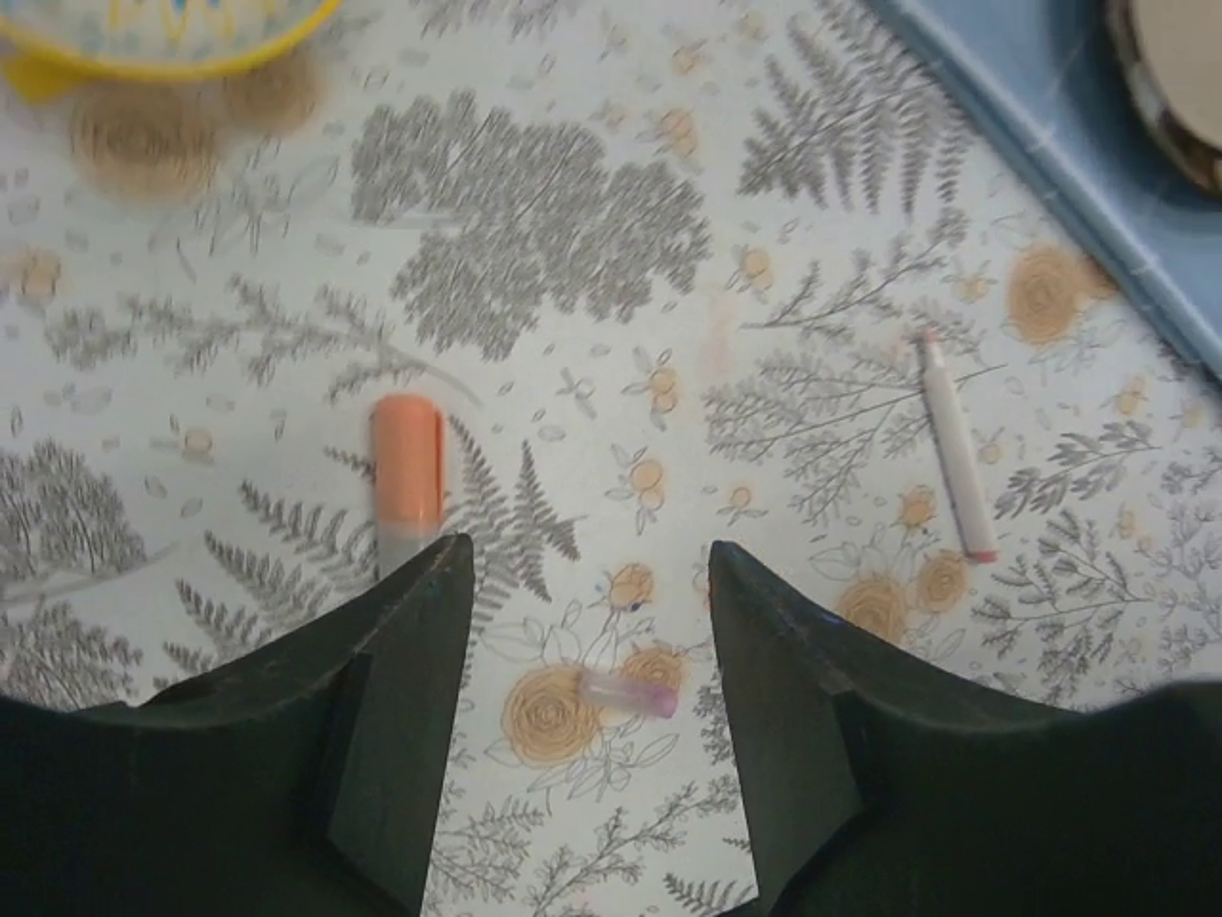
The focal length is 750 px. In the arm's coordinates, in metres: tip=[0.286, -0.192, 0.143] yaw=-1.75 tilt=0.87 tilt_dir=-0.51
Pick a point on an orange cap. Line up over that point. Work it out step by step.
Orange cap: pixel (409, 453)
Where the gripper would land: (467, 492)
Error right in the picture ≈ -0.022 m
Error up in the picture ≈ 0.015 m
Picture right, in the arm's axes = (cos(yaw), sin(yaw)) = (cos(-1.75), sin(-1.75)) = (-0.178, -0.984)
Picture up, in the arm's axes = (-sin(yaw), cos(yaw)) = (0.984, -0.178)
Move = error right * picture right + error up * picture up = -0.022 * (-0.178, -0.984) + 0.015 * (0.984, -0.178) = (0.019, 0.019) m
Target = tip + move = (0.286, -0.192) + (0.019, 0.019) = (0.305, -0.173) m
Length of the move = sqrt(0.019^2 + 0.019^2) = 0.027 m
Lined up before the move (within 0.02 m)? 0.027 >= 0.02, so no
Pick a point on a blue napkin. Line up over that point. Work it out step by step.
Blue napkin: pixel (1028, 67)
Where the gripper would land: (467, 492)
Error right in the picture ≈ 0.242 m
Error up in the picture ≈ 0.179 m
Picture right, in the arm's axes = (cos(yaw), sin(yaw)) = (cos(-1.75), sin(-1.75)) = (-0.178, -0.984)
Picture up, in the arm's axes = (-sin(yaw), cos(yaw)) = (0.984, -0.178)
Move = error right * picture right + error up * picture up = 0.242 * (-0.178, -0.984) + 0.179 * (0.984, -0.178) = (0.133, -0.270) m
Target = tip + move = (0.286, -0.192) + (0.133, -0.270) = (0.419, -0.462) m
Length of the move = sqrt(0.133^2 + (-0.270)^2) = 0.301 m
Lined up before the move (within 0.02 m)? 0.301 >= 0.02, so no
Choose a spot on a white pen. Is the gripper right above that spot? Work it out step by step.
White pen: pixel (948, 415)
Where the gripper would land: (467, 492)
Error right in the picture ≈ 0.207 m
Error up in the picture ≈ 0.028 m
Picture right, in the arm's axes = (cos(yaw), sin(yaw)) = (cos(-1.75), sin(-1.75)) = (-0.178, -0.984)
Picture up, in the arm's axes = (-sin(yaw), cos(yaw)) = (0.984, -0.178)
Move = error right * picture right + error up * picture up = 0.207 * (-0.178, -0.984) + 0.028 * (0.984, -0.178) = (-0.009, -0.209) m
Target = tip + move = (0.286, -0.192) + (-0.009, -0.209) = (0.277, -0.401) m
Length of the move = sqrt((-0.009)^2 + (-0.209)^2) = 0.209 m
Lined up (within 0.02 m)? 0.209 >= 0.02, so no
